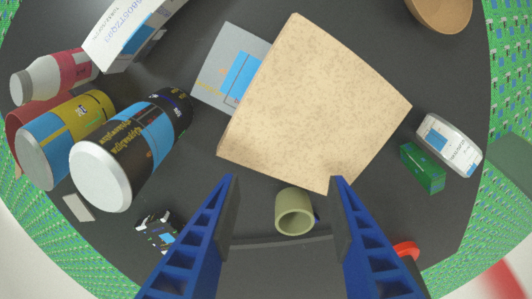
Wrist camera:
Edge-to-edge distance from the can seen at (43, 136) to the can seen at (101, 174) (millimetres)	51
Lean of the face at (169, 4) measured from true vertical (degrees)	0
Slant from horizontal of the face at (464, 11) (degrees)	77
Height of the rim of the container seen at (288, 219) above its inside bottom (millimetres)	35
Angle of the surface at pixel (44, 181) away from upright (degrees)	89
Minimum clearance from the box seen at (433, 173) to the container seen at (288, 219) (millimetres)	129
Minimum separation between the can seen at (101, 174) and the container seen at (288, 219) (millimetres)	133
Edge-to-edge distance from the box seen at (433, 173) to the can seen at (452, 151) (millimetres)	7
